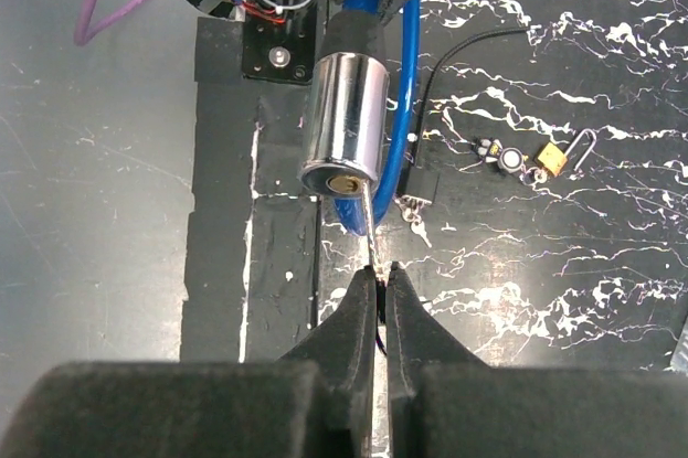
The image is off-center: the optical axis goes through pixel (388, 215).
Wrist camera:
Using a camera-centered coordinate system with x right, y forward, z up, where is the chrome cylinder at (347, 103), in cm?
(-1.2, 14.0, 3.3)

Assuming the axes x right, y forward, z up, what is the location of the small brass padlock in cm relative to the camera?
(18.0, 52.8, 6.6)

